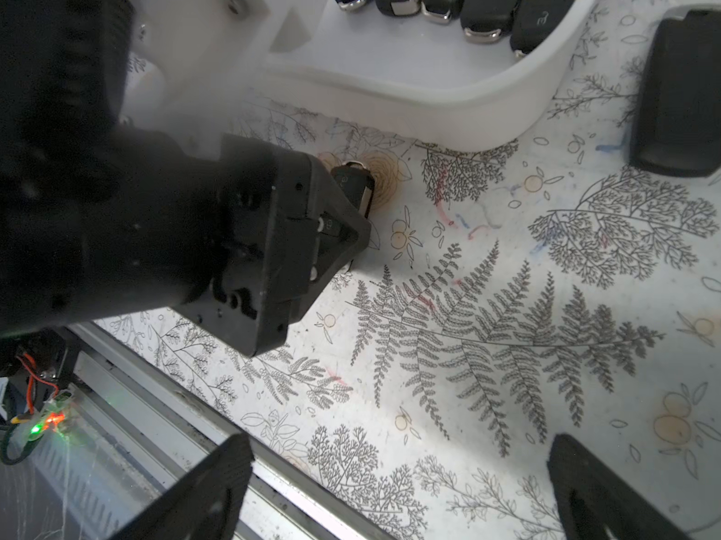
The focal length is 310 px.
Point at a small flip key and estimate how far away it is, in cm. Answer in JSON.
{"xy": [488, 19], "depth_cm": 17.0}
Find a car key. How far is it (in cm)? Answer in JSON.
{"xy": [708, 44], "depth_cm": 13.3}
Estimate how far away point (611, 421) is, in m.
0.14
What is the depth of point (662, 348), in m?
0.14
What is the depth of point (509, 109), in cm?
13.1
